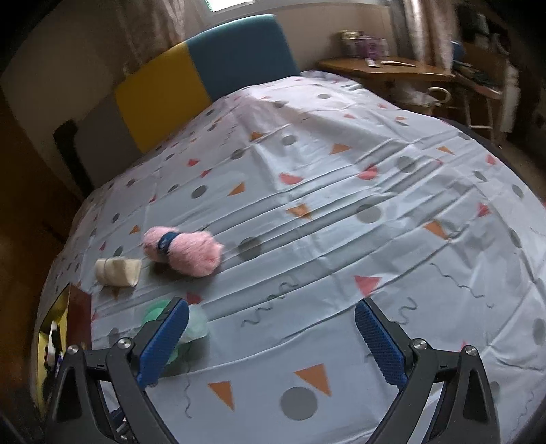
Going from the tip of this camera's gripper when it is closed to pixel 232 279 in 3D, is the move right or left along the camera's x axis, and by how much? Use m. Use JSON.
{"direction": "left", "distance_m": 0.043}

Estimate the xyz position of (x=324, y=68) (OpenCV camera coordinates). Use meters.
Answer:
(0.249, -0.805, 0.726)

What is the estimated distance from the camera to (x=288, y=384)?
0.144m

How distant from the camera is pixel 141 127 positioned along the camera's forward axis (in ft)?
2.204

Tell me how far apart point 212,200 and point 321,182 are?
164mm

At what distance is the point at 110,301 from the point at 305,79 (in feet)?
2.330

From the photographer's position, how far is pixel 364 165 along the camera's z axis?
0.258m

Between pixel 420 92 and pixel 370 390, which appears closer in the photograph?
pixel 370 390

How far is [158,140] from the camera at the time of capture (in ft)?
2.382

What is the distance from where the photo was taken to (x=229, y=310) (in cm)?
20.1

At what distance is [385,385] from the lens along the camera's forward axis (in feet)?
0.386

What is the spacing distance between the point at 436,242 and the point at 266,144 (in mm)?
305

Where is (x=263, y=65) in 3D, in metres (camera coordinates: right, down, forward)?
(-0.031, -0.662, 0.601)

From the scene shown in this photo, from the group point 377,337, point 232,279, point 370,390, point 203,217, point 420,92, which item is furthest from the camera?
point 420,92

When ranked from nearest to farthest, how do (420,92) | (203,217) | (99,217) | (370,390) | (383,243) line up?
(370,390)
(383,243)
(203,217)
(99,217)
(420,92)

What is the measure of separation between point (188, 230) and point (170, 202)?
0.108 m

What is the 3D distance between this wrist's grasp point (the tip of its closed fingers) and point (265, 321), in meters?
0.069

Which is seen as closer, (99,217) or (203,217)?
(203,217)

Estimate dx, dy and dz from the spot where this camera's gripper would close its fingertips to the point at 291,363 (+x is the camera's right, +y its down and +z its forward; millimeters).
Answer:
(16, 69, 26)

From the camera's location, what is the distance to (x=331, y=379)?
13.6 cm

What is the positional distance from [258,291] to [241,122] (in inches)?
14.53

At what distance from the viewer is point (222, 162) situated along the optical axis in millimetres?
371

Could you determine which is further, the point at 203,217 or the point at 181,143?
the point at 181,143

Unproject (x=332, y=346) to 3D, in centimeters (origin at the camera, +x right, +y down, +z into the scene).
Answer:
(5.1, 9.0, 15.4)

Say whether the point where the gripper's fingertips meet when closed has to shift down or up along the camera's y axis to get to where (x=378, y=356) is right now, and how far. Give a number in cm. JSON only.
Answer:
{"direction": "down", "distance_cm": 1.8}

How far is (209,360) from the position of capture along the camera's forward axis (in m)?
0.174

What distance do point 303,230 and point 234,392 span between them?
182 mm
